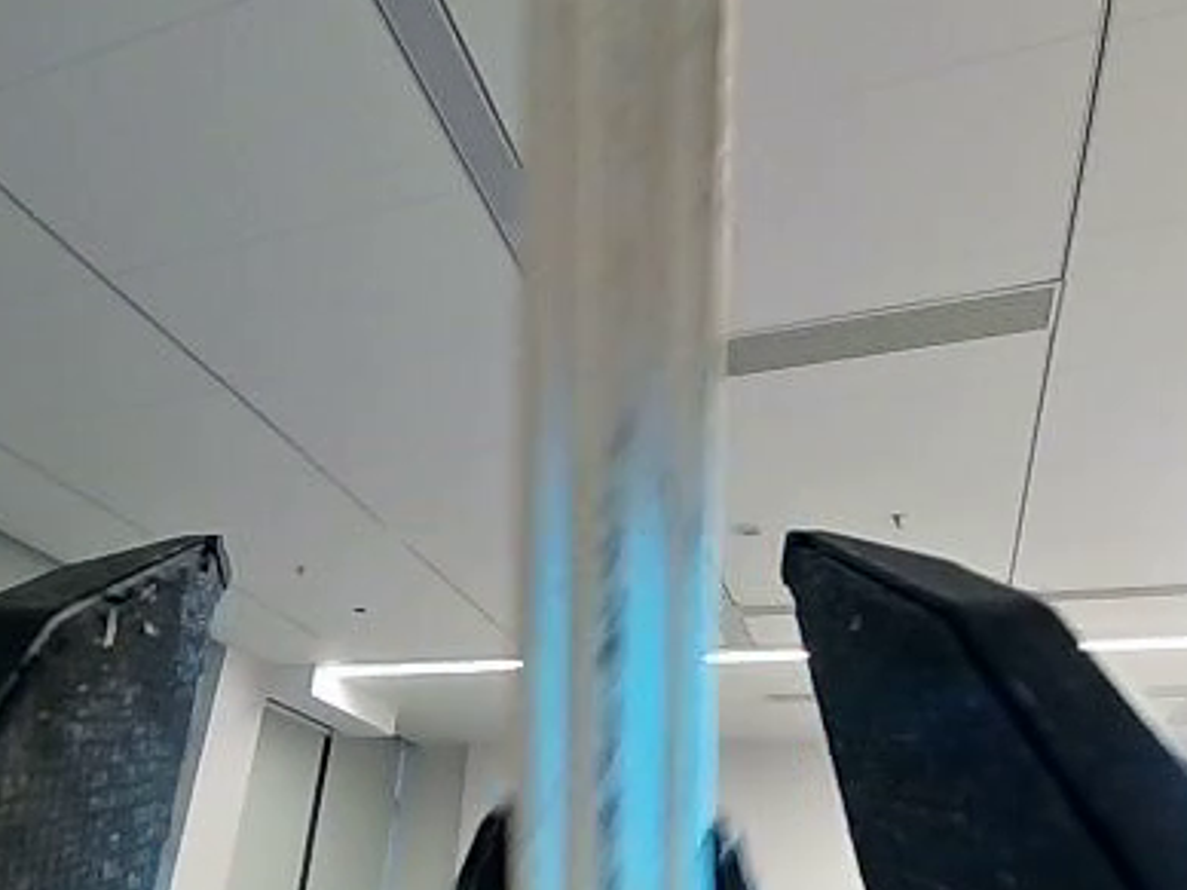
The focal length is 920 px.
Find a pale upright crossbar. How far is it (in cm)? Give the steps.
Position in the image: (628, 469)
Edge pixels: (520, 538), (716, 541)
Apparent size = √((716 - 520)² + (541 - 538)²) = 196 px
True size ≈ 2.0 cm
Distance = focal length · true size / apparent size = 920 · 2.0 / 196 = 9.4 cm
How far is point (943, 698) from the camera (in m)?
0.070
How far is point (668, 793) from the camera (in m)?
0.096
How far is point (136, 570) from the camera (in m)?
0.084
